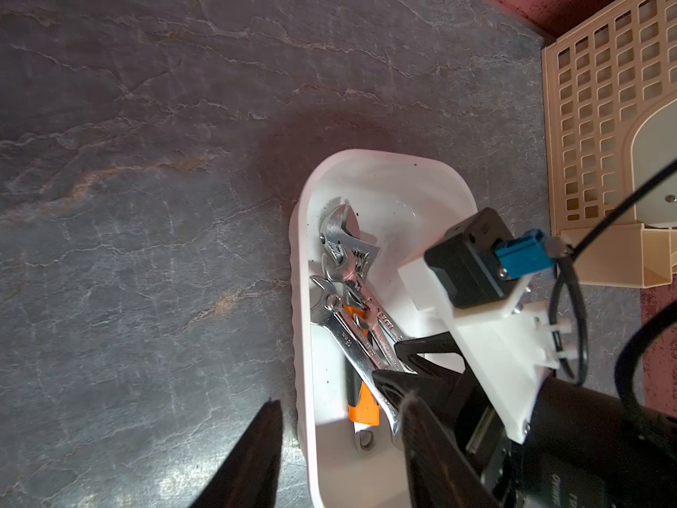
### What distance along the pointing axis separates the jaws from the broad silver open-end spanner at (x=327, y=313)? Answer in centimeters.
The broad silver open-end spanner at (x=327, y=313) is 12.5 cm ahead.

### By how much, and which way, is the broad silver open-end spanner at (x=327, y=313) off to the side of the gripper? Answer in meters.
0.012 m left, roughly.

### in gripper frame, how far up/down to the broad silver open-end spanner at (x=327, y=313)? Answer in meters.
In the gripper frame, the vertical correction needed to align with the broad silver open-end spanner at (x=327, y=313) is 0.059 m down.

